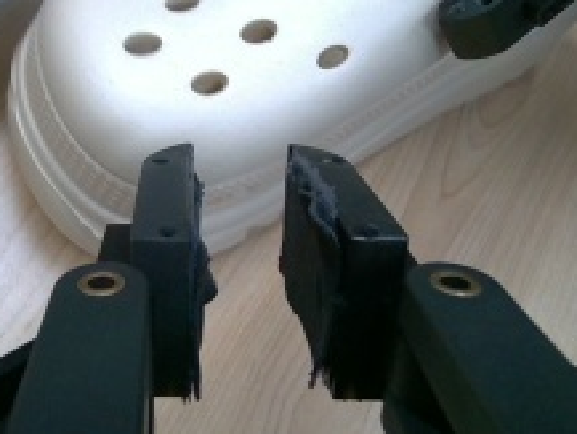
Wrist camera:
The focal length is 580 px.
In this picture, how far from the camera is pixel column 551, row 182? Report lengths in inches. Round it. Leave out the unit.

11

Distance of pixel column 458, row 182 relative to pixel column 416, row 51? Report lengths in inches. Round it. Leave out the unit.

4

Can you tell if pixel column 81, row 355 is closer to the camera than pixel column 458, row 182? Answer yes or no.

Yes.

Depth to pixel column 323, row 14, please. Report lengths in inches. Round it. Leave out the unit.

6

